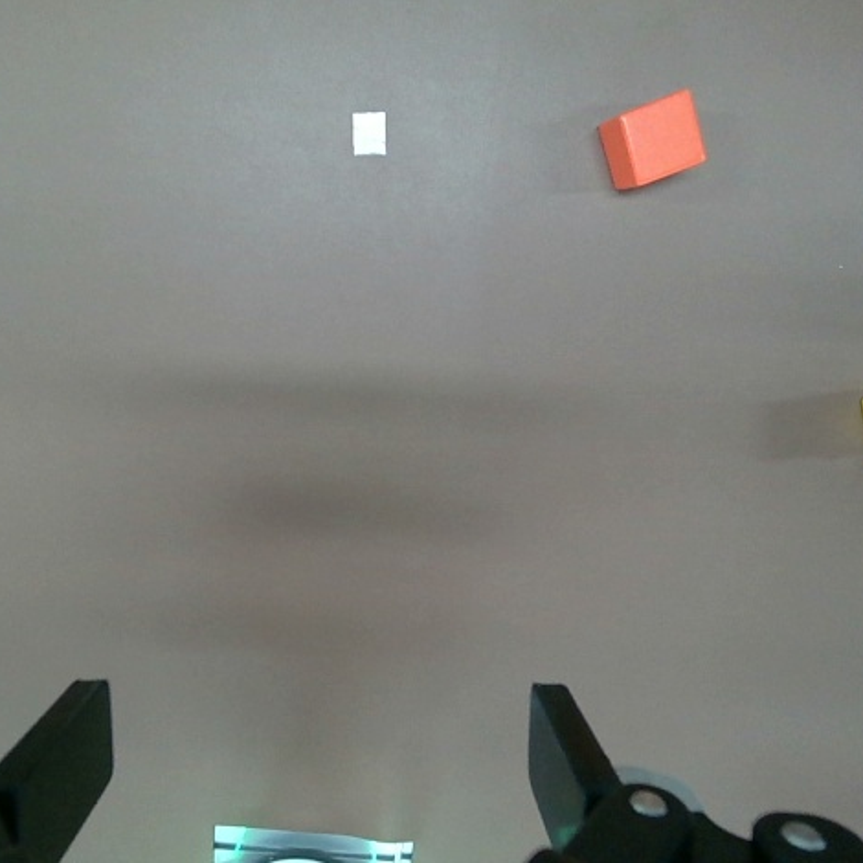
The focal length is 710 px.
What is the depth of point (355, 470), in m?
0.598
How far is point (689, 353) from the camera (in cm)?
56.8
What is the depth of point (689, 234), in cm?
54.4
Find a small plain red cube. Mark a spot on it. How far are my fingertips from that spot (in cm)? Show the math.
Where the fingertips would meet: pixel (322, 699), depth ≈ 16.4 cm
Small plain red cube: pixel (652, 142), depth ≈ 48.0 cm
Ahead = object depth − fingertip depth = 48.0 − 16.4 = 31.6 cm
Right of the fingertips ≈ 20.4 cm
Down from the fingertips ≈ -25.8 cm
Straight-line distance = √(ahead² + right² + down²) = √(31.6² + 20.4² + (-25.8)²) = 45.6 cm
